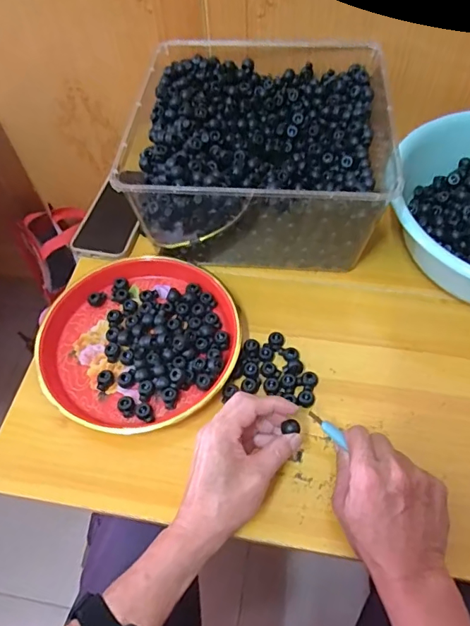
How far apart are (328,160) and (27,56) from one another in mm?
450

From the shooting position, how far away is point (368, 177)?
53.6 centimetres

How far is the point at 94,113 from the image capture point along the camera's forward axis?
28.62 inches

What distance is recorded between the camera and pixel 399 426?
1.545ft

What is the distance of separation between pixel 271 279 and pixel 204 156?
0.163 meters

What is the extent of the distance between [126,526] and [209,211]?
32.2cm

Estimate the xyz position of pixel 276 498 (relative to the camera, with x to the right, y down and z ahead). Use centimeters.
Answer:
(3.9, 17.5, 44.3)

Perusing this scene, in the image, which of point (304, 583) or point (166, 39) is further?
point (304, 583)

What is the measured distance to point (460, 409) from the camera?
1.525ft

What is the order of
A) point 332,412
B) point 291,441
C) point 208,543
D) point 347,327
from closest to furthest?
point 208,543 < point 291,441 < point 332,412 < point 347,327

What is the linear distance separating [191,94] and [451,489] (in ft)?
1.692

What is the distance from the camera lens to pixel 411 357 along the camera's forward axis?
510 mm

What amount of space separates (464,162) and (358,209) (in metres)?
0.225

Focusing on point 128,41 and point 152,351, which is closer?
point 152,351

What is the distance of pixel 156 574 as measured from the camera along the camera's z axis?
0.358 m

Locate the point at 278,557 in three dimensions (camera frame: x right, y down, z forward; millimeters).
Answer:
(75, 427, 821)

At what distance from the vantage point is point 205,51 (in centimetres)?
61.6

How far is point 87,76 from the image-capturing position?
677 millimetres

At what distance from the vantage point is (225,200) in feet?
1.586

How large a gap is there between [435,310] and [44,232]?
0.703m

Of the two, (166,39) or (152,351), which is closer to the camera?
(152,351)

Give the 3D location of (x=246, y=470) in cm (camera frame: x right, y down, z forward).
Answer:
(1.0, 13.1, 39.2)

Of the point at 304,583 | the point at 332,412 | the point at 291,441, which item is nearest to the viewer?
the point at 291,441
